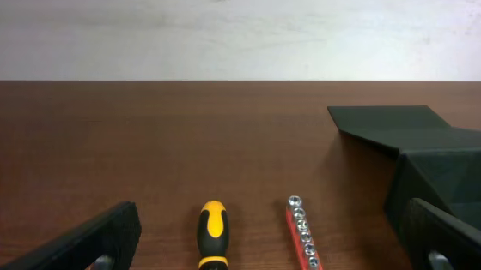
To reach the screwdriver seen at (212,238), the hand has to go left.
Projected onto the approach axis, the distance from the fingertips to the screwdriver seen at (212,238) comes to 10.1 centimetres.
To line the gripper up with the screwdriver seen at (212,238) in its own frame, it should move 5.3 centimetres to the left and 13.2 centimetres down.
